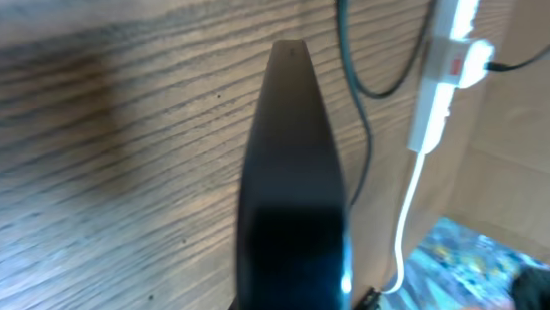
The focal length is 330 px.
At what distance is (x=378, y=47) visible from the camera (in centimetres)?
29.2

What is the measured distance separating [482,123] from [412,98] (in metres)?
0.447

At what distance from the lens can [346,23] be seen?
0.237m

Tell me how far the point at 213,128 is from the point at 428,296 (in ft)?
3.487

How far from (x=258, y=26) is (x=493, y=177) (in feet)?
2.526

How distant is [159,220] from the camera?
18.4 cm

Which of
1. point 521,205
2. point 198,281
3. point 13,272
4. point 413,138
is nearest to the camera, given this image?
point 13,272

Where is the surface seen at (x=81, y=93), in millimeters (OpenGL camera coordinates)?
(-77, 25, -135)

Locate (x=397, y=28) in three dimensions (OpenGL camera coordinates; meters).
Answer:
(0.116, 0.120, -0.304)

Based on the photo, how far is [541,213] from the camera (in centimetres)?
68.7

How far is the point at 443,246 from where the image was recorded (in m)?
0.902

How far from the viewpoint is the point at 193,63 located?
0.166 metres

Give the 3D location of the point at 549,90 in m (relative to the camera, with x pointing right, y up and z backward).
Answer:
(0.545, 0.128, -0.610)

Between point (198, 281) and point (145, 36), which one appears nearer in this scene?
point (145, 36)

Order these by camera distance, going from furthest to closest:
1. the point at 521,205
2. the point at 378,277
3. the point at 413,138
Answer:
1. the point at 521,205
2. the point at 378,277
3. the point at 413,138

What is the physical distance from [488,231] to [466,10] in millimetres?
648

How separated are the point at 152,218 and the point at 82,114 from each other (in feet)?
0.222

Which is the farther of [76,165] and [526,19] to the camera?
[526,19]

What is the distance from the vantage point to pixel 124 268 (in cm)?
17.9

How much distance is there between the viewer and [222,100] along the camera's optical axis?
187 mm

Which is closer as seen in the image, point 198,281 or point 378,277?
point 198,281

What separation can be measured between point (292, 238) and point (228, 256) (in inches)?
7.94

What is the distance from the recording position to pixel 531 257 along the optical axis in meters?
0.729
